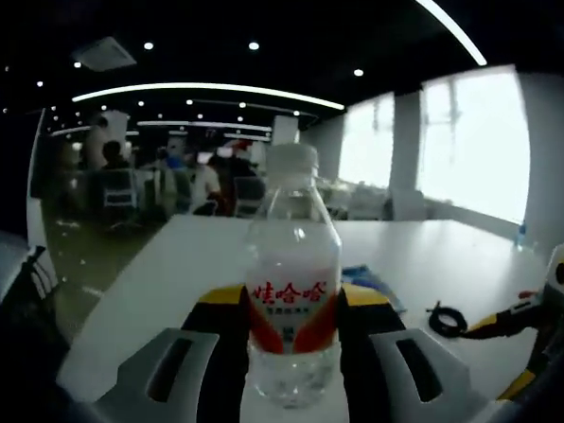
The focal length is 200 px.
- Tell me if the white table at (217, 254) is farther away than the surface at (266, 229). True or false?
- true
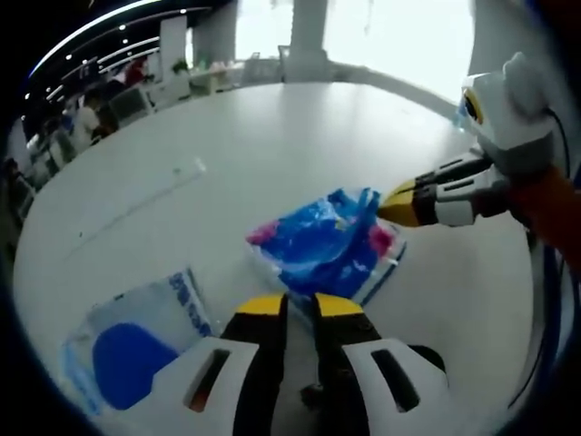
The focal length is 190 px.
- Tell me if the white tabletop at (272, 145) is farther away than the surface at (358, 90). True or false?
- false
